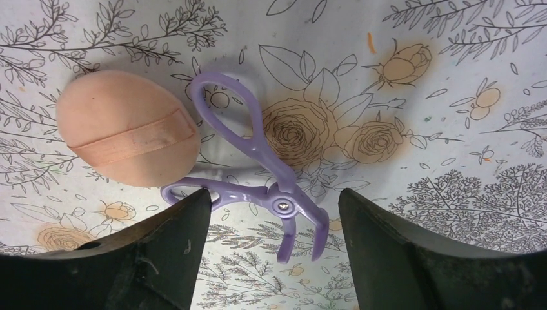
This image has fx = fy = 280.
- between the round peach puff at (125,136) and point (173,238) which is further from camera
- The round peach puff at (125,136)
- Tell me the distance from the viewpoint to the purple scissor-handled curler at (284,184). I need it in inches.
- 5.1 in
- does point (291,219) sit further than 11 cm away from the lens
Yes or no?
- Yes
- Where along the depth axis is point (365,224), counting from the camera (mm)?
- 103 mm
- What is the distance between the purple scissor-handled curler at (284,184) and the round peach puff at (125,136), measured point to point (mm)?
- 72 mm
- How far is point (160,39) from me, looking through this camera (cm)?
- 10.5 cm
